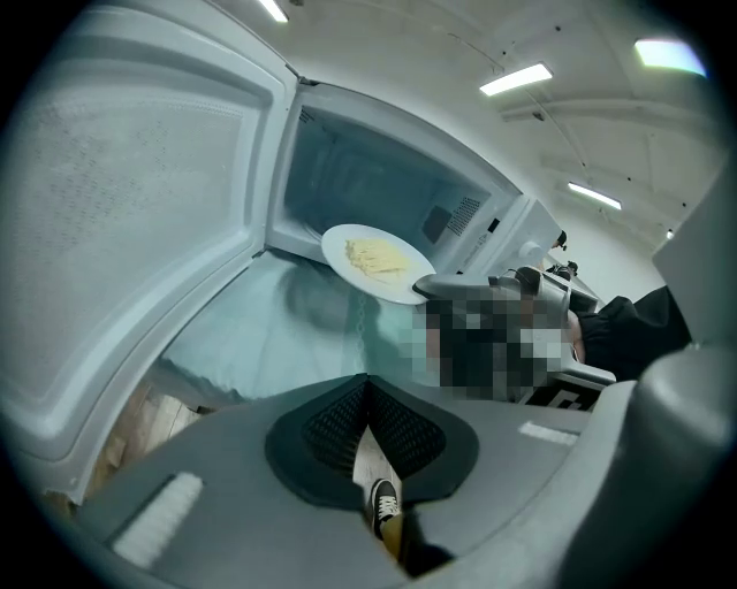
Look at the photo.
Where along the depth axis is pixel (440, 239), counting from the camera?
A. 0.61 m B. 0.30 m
B.
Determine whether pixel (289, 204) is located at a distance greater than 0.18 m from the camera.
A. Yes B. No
A.
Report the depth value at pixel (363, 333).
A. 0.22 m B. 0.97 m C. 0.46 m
A.
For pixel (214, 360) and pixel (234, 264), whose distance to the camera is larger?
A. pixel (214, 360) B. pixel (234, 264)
B.
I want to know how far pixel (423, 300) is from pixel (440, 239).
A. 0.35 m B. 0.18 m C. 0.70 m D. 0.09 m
B.
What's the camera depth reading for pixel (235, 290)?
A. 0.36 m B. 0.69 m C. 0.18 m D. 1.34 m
C.
